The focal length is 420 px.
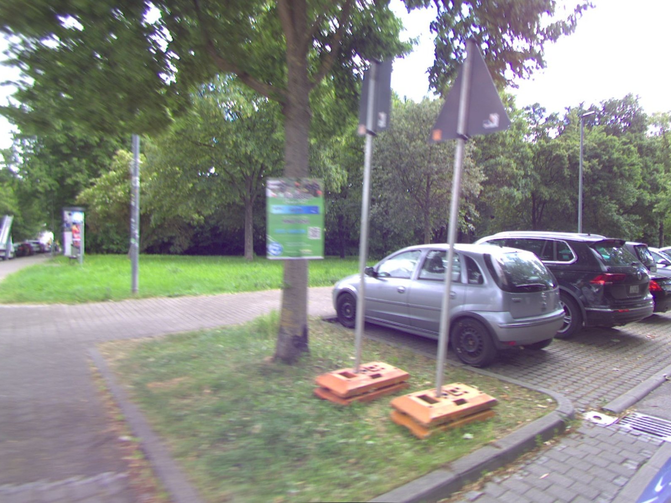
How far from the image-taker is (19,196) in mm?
36454

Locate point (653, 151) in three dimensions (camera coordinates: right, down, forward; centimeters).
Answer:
(2820, -853, 3572)

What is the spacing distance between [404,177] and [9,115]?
18063mm

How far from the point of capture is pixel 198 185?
863 inches

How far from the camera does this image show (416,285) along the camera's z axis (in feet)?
18.7

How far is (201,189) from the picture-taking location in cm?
2258

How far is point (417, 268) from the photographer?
5.84m

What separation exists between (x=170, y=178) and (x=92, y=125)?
59.8 ft

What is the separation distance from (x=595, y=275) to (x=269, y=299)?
6003 mm

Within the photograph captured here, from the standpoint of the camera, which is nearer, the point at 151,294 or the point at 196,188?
the point at 151,294

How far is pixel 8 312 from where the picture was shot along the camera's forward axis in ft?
23.0

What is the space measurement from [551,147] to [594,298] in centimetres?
2919

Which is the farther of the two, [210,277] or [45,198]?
[45,198]

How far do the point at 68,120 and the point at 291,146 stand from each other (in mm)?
2738

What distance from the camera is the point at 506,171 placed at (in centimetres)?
2807

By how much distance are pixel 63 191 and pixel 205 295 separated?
36865 mm

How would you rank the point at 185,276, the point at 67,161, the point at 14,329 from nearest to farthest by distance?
the point at 14,329
the point at 185,276
the point at 67,161

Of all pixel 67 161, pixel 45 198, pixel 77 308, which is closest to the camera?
pixel 77 308

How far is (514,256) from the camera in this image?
5059mm

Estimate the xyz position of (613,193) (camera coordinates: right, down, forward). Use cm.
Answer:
(2172, -438, 3156)

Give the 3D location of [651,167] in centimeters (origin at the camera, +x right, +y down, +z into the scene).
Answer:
(2752, -704, 3502)

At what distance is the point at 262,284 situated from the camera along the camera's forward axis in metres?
11.0
